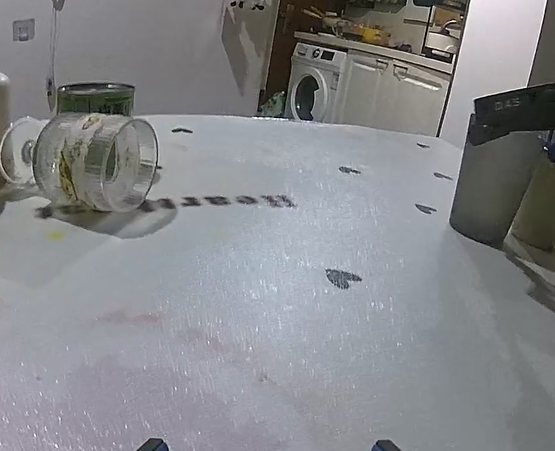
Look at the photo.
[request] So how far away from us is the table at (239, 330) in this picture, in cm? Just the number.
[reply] 24.3
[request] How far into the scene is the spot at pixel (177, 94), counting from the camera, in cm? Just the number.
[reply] 127.3
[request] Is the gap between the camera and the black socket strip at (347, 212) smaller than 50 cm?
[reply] no black socket strip in view
